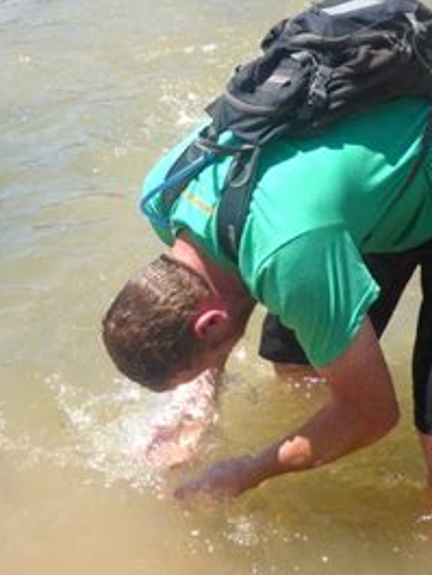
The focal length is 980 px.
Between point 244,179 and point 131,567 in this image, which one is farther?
point 131,567

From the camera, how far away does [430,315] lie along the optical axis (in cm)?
233

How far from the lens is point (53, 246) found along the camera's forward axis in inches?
158

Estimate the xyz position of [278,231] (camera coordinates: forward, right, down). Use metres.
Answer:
(1.81, 0.12, -0.11)

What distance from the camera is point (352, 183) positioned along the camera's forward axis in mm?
1914

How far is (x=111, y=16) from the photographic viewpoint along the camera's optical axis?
7.79 m

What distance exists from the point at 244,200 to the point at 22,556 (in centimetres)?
111

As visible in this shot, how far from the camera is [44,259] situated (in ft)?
12.8

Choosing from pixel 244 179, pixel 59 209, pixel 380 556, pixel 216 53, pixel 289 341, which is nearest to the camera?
pixel 244 179

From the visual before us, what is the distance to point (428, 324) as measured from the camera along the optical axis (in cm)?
234

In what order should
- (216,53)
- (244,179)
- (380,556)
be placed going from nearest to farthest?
(244,179)
(380,556)
(216,53)

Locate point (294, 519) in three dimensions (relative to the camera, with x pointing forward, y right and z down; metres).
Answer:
(2.51, 0.19, 0.56)

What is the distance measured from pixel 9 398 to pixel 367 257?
1227mm

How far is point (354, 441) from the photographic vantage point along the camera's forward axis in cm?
208

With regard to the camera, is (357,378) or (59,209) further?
(59,209)

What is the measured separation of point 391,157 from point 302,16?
35cm

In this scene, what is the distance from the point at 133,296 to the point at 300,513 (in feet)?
2.73

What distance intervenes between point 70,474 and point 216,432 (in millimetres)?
430

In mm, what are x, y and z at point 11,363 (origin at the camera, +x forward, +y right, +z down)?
(3214, -664, 244)

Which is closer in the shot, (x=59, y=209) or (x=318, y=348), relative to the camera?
(x=318, y=348)

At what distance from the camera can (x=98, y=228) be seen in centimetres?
415

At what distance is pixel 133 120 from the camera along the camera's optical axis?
5411 mm

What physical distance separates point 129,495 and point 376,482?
64cm
